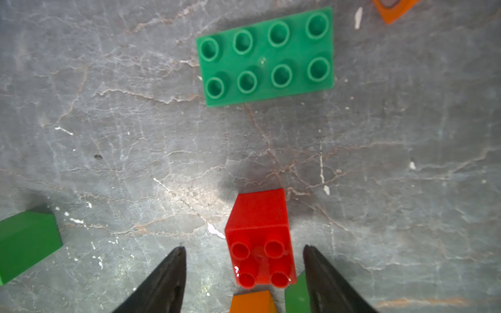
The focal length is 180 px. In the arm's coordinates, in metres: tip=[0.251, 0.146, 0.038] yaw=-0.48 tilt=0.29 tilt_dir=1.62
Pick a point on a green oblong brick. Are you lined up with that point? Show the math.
Green oblong brick: pixel (266, 56)
Spot straight below the gripper: (246, 256)
Gap right in the picture: about 0.007 m
Gap up in the picture: about 0.095 m
Picture right, in the arm's axes = (cos(yaw), sin(yaw)) = (cos(-0.48), sin(-0.48)) = (0.887, -0.462)
Picture up, in the arm's axes = (-sin(yaw), cos(yaw)) = (0.462, 0.887)
Move = gap right * picture right + gap up * picture up = 0.007 * (0.887, -0.462) + 0.095 * (0.462, 0.887) = (0.050, 0.081) m
New position = tip + move = (0.251, 0.146) + (0.050, 0.081) = (0.301, 0.227) m
Length of the move = sqrt(0.050^2 + 0.081^2) = 0.095 m
Lined up (within 0.02 m)? 0.095 >= 0.02, so no
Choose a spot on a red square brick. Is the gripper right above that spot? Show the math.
Red square brick: pixel (258, 217)
Spot straight below the gripper: (246, 256)
Gap right in the picture: about 0.005 m
Gap up in the picture: about 0.020 m
Picture right, in the arm's axes = (cos(yaw), sin(yaw)) = (cos(-0.48), sin(-0.48)) = (0.887, -0.462)
Picture up, in the arm's axes = (-sin(yaw), cos(yaw)) = (0.462, 0.887)
Move = gap right * picture right + gap up * picture up = 0.005 * (0.887, -0.462) + 0.020 * (0.462, 0.887) = (0.014, 0.015) m
New position = tip + move = (0.251, 0.146) + (0.014, 0.015) = (0.265, 0.161) m
Length of the move = sqrt(0.014^2 + 0.015^2) = 0.021 m
Lined up (within 0.02 m)? 0.021 >= 0.02, so no
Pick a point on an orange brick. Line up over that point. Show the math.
Orange brick: pixel (252, 301)
Spot straight below the gripper: (246, 256)
Gap right in the picture: about 0.001 m
Gap up in the picture: about -0.060 m
Picture right, in the arm's axes = (cos(yaw), sin(yaw)) = (cos(-0.48), sin(-0.48)) = (0.887, -0.462)
Picture up, in the arm's axes = (-sin(yaw), cos(yaw)) = (0.462, 0.887)
Move = gap right * picture right + gap up * picture up = 0.001 * (0.887, -0.462) + (-0.060) * (0.462, 0.887) = (-0.027, -0.054) m
New position = tip + move = (0.251, 0.146) + (-0.027, -0.054) = (0.224, 0.092) m
Length of the move = sqrt((-0.027)^2 + (-0.054)^2) = 0.060 m
Lined up already (within 0.02 m)? 0.060 >= 0.02, so no
